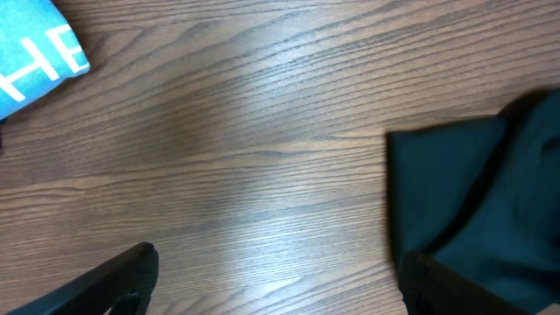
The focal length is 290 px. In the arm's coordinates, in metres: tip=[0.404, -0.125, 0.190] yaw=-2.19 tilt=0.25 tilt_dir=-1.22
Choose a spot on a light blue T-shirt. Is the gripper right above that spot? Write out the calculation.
Light blue T-shirt: at (44, 59)
Spot straight below the gripper: (252, 144)
Gap right in the picture: about -0.139 m
Gap up in the picture: about 0.073 m
Picture right, in the arm's axes = (cos(yaw), sin(yaw)) = (cos(-2.19), sin(-2.19)) = (-0.580, -0.814)
Picture up, in the arm's axes = (-sin(yaw), cos(yaw)) = (0.814, -0.580)
Move = gap right * picture right + gap up * picture up = -0.139 * (-0.580, -0.814) + 0.073 * (0.814, -0.580) = (0.140, 0.071) m
Goal = tip + move = (0.404, -0.125) + (0.140, 0.071) = (0.544, -0.054) m
Distance to move = sqrt(0.140^2 + 0.071^2) = 0.157 m
Lined up (within 0.02 m)? 0.157 >= 0.02, so no
